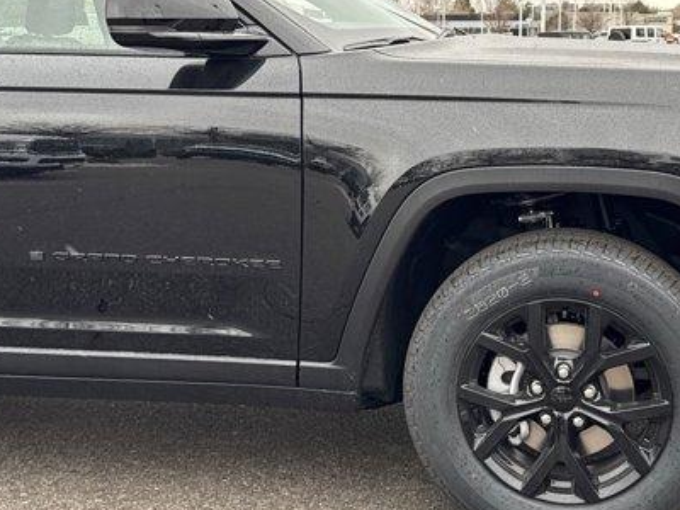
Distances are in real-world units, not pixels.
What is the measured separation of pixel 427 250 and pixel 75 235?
0.94 meters

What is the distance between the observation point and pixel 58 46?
9.60ft

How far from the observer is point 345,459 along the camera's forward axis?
11.4 ft

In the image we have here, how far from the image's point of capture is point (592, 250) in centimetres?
268

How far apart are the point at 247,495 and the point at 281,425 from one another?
1.81ft

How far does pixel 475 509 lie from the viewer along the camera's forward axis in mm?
2813

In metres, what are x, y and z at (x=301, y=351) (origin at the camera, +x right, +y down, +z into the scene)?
(-0.10, 0.25, 2.86)

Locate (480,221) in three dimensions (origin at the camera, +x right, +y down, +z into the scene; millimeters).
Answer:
(389, -92, 2951)

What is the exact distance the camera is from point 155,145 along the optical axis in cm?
278

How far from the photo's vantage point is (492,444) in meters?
2.79

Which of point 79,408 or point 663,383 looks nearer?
point 663,383

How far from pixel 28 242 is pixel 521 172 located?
132 cm

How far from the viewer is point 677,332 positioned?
2621mm

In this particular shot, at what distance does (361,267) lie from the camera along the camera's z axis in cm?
275

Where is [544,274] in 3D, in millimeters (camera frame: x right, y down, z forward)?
(514, 49, 2665)

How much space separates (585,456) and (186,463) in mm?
1324

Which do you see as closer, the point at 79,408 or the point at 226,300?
the point at 226,300

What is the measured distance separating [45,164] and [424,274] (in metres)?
1.06

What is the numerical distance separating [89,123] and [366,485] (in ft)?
4.48

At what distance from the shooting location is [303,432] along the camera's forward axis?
3703 millimetres
